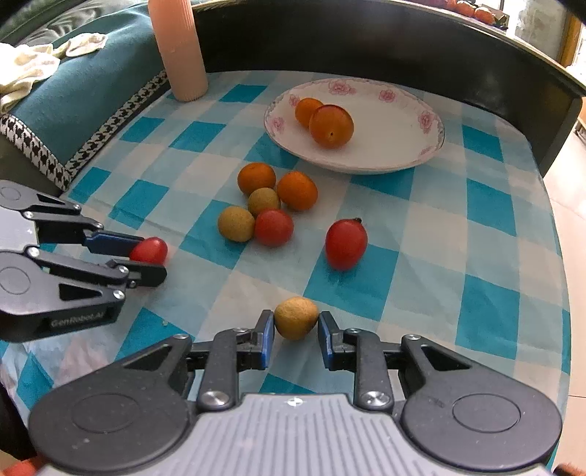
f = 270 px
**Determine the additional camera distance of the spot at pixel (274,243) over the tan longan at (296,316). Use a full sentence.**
The camera's distance to the spot at pixel (274,243) is greater than its distance to the tan longan at (296,316) by 0.065 m.

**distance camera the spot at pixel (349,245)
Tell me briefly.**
The depth of the spot at pixel (349,245) is 0.177 m.

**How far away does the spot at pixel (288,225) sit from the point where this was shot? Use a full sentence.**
The camera is separated from the spot at pixel (288,225) by 0.199 m.

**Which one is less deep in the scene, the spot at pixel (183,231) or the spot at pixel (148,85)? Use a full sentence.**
Checking the spot at pixel (183,231) against the spot at pixel (148,85), the one with less depth is the spot at pixel (183,231).

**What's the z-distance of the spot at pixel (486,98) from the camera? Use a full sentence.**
Relative to the camera, the spot at pixel (486,98) sits at a depth of 0.265 m.

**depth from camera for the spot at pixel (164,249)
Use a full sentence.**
The camera sees the spot at pixel (164,249) at a depth of 0.197 m.

